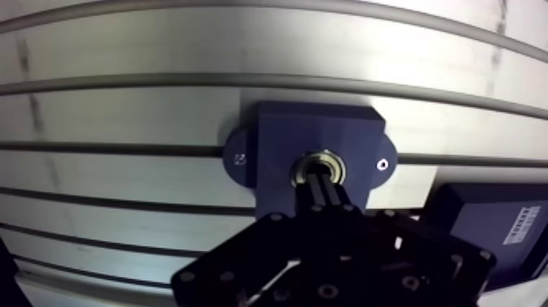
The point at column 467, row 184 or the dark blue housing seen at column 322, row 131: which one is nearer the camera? dark blue housing seen at column 322, row 131
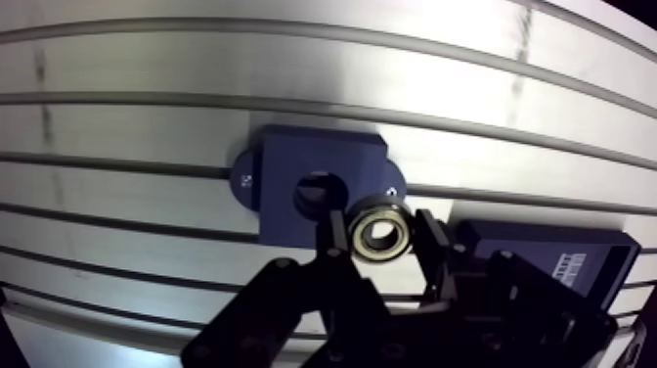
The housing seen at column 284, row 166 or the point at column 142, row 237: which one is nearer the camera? housing seen at column 284, row 166
